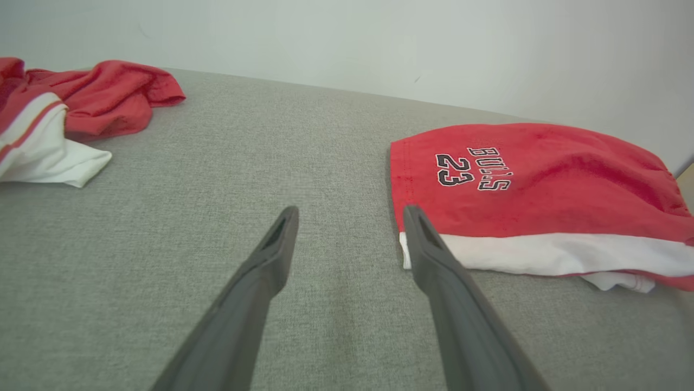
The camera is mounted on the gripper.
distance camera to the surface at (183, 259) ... 147 millimetres.
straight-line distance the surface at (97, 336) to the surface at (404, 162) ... 220 millimetres.
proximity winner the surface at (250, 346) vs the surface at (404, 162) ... The surface at (250, 346).
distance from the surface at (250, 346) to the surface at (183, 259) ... 104 millimetres.
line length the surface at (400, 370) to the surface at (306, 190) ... 128 millimetres.
